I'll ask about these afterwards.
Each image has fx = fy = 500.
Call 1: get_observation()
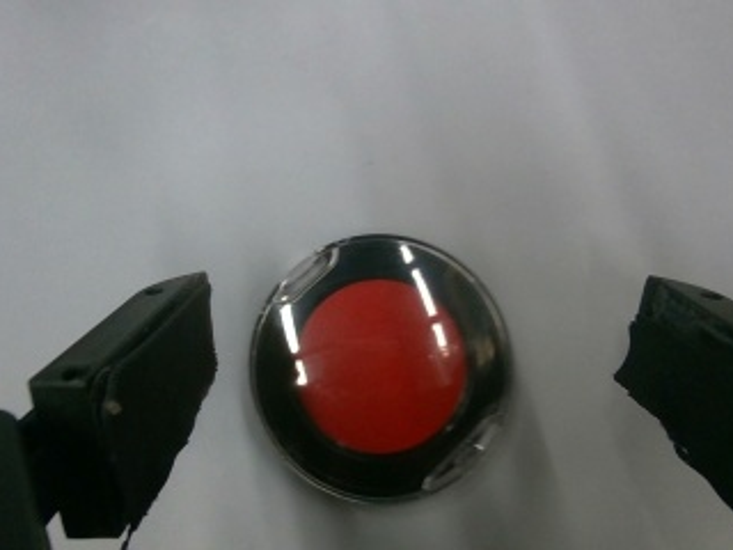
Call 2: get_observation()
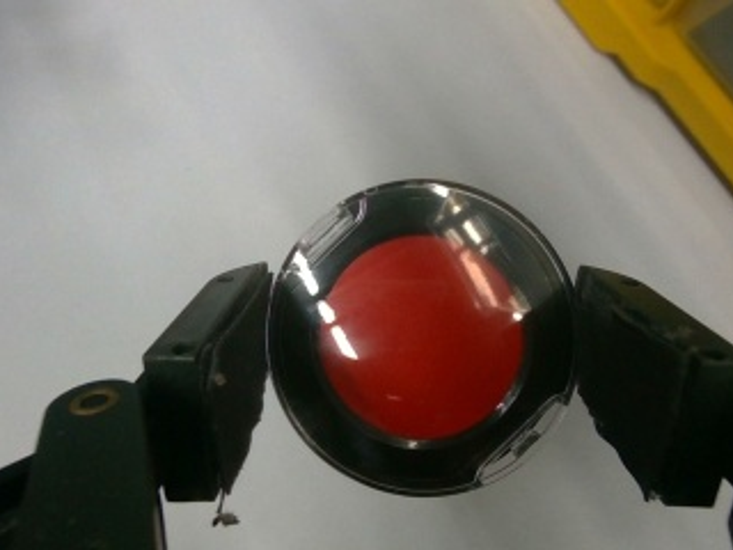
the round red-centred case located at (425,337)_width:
54 millimetres
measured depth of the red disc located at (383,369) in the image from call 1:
118 millimetres
